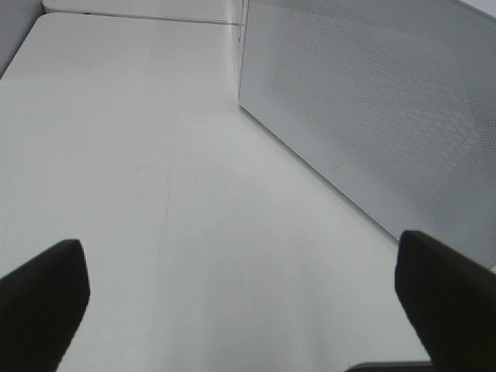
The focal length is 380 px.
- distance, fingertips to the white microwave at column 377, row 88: 11.3 in
